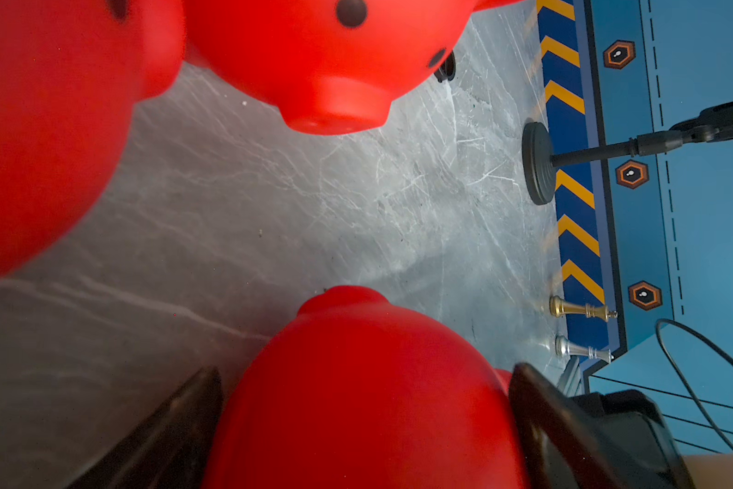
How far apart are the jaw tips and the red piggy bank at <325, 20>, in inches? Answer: 3.7 in.
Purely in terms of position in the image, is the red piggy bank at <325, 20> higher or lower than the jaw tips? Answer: Higher.
